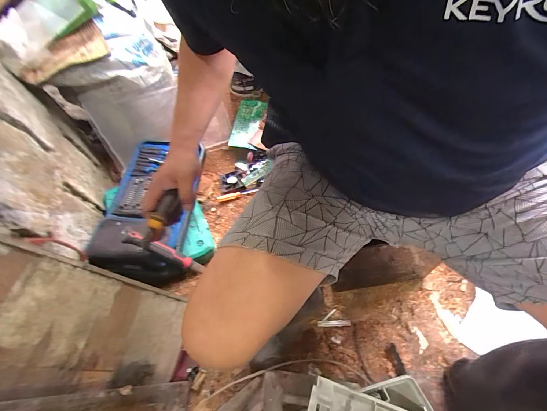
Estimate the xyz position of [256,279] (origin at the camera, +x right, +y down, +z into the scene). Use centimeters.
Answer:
(-1.9, 8.1, 30.8)

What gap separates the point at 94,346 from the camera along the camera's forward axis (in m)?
0.511

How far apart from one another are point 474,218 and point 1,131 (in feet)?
2.852

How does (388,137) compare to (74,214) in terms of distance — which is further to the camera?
(74,214)

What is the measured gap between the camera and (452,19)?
0.149m

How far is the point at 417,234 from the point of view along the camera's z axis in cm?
41.3

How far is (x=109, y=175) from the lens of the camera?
102.5cm

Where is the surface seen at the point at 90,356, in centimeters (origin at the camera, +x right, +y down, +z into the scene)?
(-32.9, 27.2, 50.5)

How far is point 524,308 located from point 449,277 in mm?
449

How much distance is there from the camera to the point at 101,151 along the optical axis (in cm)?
113.6

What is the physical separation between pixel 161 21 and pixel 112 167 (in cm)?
102.0

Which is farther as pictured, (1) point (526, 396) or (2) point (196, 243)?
(2) point (196, 243)

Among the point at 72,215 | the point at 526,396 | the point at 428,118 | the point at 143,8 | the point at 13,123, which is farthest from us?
the point at 143,8

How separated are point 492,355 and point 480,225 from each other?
30.3cm

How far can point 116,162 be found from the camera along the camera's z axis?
1.001 meters

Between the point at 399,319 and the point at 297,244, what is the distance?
1.788 feet

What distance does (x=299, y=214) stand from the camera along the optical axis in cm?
35.5

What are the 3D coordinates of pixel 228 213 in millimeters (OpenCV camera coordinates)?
(-145, 26, 915)

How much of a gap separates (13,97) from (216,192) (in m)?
0.559

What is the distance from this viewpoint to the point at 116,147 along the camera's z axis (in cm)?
103.6

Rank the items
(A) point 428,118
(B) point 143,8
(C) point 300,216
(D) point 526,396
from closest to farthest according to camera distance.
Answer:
(A) point 428,118 → (C) point 300,216 → (D) point 526,396 → (B) point 143,8

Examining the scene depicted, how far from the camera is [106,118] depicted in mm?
1039

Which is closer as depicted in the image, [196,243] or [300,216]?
[300,216]
